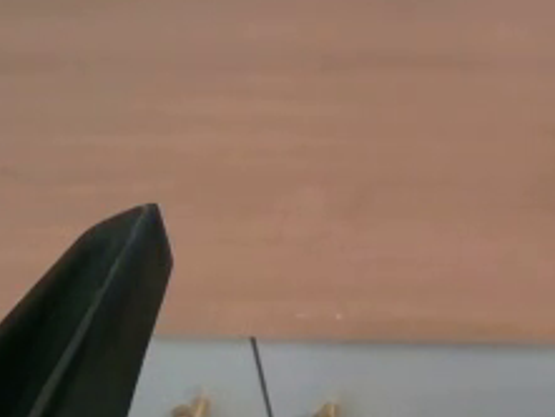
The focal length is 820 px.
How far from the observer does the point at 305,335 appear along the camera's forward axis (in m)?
0.418

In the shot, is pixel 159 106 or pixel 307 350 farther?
pixel 159 106

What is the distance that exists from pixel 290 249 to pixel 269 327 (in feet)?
0.174

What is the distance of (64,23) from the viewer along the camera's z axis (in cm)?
72.2

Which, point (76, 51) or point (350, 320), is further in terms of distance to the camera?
point (76, 51)

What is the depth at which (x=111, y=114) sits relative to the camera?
0.595 metres

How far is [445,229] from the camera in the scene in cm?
45.4

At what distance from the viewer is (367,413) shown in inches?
18.59

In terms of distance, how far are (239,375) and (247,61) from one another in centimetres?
26.9

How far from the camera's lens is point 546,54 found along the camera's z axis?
0.605 meters

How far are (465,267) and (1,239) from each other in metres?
0.267

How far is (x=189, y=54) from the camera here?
65.6 centimetres

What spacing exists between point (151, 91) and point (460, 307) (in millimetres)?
308

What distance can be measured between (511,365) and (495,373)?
1.0 centimetres

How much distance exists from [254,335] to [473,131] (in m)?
0.212

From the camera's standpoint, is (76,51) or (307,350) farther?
(76,51)

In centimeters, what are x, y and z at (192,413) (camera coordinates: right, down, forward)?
(-4.9, 12.2, 48.9)

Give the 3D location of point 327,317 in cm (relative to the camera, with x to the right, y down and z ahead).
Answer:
(2.6, 5.6, 41.4)

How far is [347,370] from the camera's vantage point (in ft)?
1.455

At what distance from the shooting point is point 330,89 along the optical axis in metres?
0.591

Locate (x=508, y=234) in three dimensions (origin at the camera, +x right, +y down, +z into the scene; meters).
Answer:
(0.130, 0.015, 0.445)
